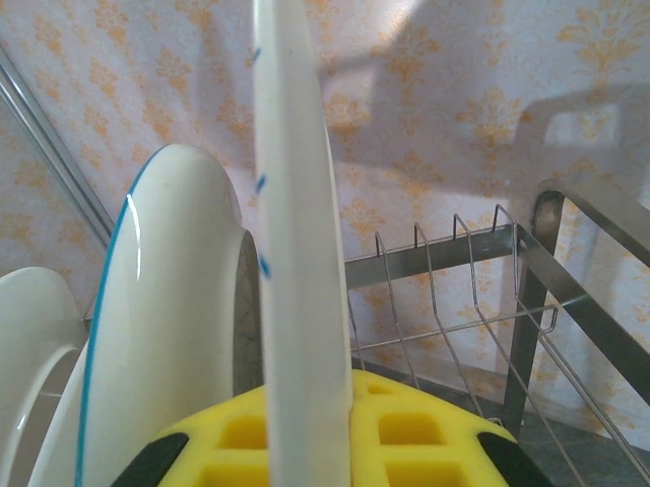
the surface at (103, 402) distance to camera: 7.9 cm.
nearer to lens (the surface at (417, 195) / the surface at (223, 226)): The surface at (223, 226).
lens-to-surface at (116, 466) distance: 7.8 cm.
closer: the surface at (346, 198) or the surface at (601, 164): The surface at (601, 164).
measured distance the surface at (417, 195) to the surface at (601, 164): 15.9 cm.
